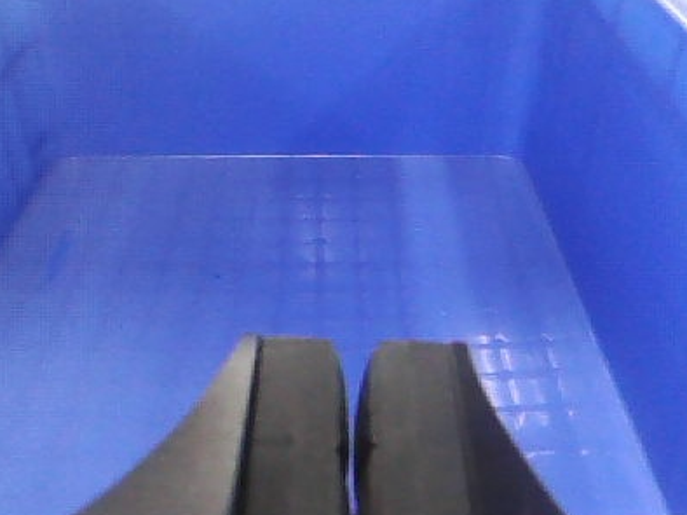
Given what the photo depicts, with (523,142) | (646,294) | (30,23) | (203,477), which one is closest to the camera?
(203,477)

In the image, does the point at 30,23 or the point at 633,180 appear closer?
the point at 633,180

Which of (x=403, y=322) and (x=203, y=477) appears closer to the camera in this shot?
(x=203, y=477)

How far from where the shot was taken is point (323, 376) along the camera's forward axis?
0.357ft

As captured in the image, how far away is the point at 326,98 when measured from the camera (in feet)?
1.672

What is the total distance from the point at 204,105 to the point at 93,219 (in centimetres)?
9.7

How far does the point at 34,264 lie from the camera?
43.9 centimetres

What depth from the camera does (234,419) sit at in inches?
3.87

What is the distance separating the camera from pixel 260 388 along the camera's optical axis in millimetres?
109

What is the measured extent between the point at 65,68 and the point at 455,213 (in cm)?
24.2

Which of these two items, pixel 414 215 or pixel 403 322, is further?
pixel 414 215

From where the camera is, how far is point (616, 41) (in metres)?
0.360

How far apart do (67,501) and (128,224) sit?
18.6 centimetres

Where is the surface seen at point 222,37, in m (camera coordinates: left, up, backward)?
(0.070, 0.127, -0.490)

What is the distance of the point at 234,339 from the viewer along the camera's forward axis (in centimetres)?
39.7

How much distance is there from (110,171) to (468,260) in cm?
22.2

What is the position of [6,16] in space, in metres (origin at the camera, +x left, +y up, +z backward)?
(0.180, 0.128, -0.451)

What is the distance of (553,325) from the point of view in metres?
0.401

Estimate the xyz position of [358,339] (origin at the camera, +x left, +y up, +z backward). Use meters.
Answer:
(-0.007, -0.037, -0.395)

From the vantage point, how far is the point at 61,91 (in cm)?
50.5

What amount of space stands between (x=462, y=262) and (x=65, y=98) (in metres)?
0.255

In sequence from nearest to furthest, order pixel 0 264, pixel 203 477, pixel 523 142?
pixel 203 477 → pixel 0 264 → pixel 523 142

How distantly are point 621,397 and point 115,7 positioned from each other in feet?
1.097
